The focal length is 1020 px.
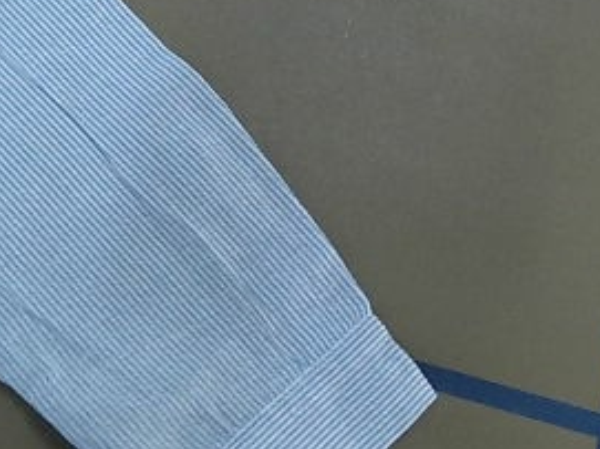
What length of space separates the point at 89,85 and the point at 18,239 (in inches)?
2.81

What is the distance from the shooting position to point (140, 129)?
16.75 inches

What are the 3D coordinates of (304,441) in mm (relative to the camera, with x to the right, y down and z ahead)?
(2, 85, 398)

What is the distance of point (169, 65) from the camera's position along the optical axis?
433mm

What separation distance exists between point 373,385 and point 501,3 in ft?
0.58

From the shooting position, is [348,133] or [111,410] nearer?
[111,410]

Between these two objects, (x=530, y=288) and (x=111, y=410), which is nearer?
(x=111, y=410)

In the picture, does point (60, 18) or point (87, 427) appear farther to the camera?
point (60, 18)

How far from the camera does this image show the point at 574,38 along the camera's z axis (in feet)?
1.48

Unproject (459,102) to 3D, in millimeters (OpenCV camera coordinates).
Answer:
(68, -52, 439)

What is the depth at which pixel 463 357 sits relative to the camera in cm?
41.5

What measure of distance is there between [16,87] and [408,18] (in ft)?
0.55

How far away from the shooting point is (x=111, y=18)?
43.7 centimetres

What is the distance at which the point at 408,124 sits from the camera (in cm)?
43.5

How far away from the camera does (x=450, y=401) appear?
16.17 inches

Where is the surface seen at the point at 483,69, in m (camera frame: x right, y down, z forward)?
(0.079, -0.067, 0.444)

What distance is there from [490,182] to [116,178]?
0.513 feet

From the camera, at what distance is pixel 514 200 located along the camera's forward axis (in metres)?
0.43

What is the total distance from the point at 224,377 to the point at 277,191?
0.08 m

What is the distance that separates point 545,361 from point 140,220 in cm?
17.5

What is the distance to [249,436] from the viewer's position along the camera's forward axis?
395mm
